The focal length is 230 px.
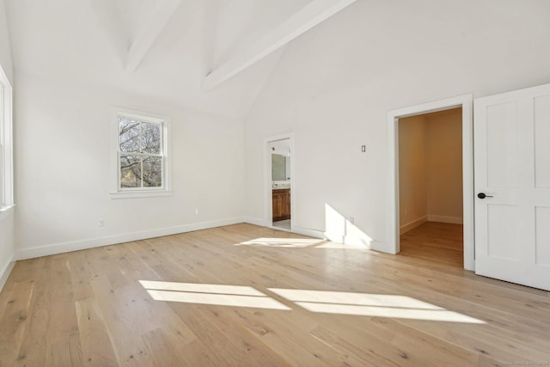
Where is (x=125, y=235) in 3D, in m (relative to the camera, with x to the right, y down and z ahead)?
(-2.75, 0.96, 4.25)

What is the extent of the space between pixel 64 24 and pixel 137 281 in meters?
3.56

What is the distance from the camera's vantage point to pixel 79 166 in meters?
3.79

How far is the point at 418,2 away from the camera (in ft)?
9.87

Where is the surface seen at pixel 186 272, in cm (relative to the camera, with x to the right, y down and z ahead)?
(-108, 110, 286)

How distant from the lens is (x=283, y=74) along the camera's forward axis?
500 centimetres

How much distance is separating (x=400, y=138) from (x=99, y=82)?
5726 millimetres

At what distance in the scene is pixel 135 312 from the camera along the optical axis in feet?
6.54

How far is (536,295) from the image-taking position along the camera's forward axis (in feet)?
7.23

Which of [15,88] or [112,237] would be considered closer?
[15,88]

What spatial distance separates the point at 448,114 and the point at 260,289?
6318mm

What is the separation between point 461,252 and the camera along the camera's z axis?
3.49 metres

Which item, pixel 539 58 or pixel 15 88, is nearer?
pixel 539 58

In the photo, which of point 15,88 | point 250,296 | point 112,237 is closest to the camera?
point 250,296

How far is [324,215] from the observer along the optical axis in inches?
172

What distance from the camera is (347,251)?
11.9 feet

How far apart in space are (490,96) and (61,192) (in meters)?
5.92

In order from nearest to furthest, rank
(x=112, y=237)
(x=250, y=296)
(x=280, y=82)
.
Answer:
(x=250, y=296) → (x=112, y=237) → (x=280, y=82)

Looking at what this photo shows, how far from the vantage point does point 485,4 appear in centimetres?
261

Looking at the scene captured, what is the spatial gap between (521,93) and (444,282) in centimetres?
211

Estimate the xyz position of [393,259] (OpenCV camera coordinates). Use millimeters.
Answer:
(1664, 1065, 3268)

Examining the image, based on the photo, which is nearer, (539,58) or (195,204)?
(539,58)

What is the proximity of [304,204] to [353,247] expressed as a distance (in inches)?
50.4
